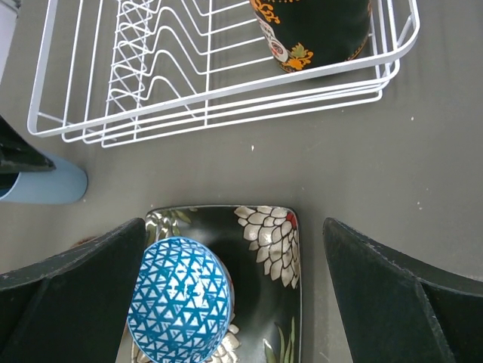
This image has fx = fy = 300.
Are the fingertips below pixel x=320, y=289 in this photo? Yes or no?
No

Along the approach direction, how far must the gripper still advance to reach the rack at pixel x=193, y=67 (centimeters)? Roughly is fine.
30 cm

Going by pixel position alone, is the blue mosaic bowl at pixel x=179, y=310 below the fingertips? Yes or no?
Yes

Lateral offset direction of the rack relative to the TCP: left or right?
Left

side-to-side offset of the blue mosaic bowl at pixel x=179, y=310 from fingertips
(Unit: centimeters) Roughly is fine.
Left: 5 cm

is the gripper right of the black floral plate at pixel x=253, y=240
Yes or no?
No

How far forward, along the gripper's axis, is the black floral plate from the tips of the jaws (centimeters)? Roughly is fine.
8 cm

